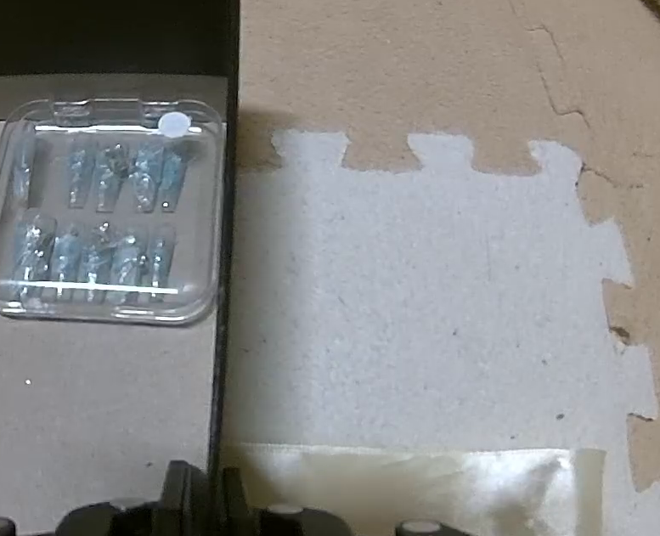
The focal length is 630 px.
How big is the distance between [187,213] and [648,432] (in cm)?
16.8

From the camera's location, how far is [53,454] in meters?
0.16

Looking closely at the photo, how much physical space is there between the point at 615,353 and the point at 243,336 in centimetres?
12.5

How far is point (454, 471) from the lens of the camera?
0.17m

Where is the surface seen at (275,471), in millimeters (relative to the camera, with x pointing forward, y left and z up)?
(165, 14, -55)

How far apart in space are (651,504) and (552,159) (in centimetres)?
12.7

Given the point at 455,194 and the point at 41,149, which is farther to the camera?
the point at 455,194

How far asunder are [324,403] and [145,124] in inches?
4.04

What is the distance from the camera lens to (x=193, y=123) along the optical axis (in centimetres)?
18.9

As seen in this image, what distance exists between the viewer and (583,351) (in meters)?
0.20

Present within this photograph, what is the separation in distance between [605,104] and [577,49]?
1.17 inches

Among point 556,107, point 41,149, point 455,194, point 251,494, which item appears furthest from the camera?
point 556,107

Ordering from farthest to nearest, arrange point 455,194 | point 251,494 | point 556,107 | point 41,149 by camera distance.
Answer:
point 556,107
point 455,194
point 41,149
point 251,494

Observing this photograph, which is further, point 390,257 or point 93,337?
point 390,257

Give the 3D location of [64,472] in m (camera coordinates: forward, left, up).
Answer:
(0.155, 0.071, -0.056)

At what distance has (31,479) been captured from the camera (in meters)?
0.15

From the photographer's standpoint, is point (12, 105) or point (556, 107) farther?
point (556, 107)

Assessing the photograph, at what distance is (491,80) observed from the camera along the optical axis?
0.781ft

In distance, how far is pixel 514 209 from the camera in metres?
0.21

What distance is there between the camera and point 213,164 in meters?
0.20

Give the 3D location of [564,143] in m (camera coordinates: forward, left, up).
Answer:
(0.231, -0.092, 0.049)

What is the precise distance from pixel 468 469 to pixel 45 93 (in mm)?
175

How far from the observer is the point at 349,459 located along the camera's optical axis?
0.17 metres
